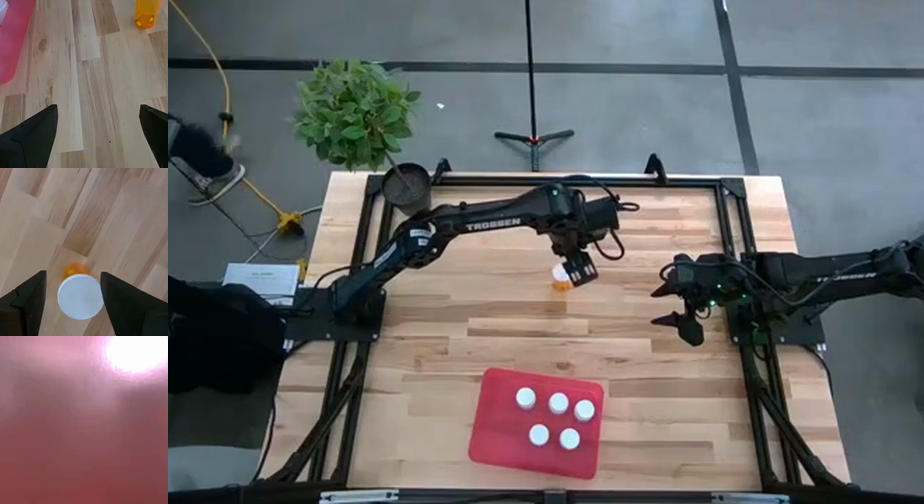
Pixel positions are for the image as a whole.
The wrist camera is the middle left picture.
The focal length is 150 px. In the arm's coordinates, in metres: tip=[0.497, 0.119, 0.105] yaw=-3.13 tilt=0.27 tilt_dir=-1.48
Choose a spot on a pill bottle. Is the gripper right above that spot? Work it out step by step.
Pill bottle: pixel (80, 295)
Where the gripper would land: (71, 261)
Error right in the picture ≈ 0.007 m
Error up in the picture ≈ -0.024 m
Picture right, in the arm's axes = (cos(yaw), sin(yaw)) = (cos(-3.13), sin(-3.13)) = (-1.000, -0.012)
Picture up, in the arm's axes = (-sin(yaw), cos(yaw)) = (0.012, -1.000)
Move = error right × picture right + error up × picture up = 0.007 × (-1.000, -0.012) + (-0.024) × (0.012, -1.000) = (-0.007, 0.024) m
Target = tip + move = (0.497, 0.119) + (-0.007, 0.024) = (0.490, 0.143) m
Length of the move = √((-0.007)² + 0.024²) = 0.025 m
Lined up (within 0.02 m)? 0.025 ≥ 0.02, so no
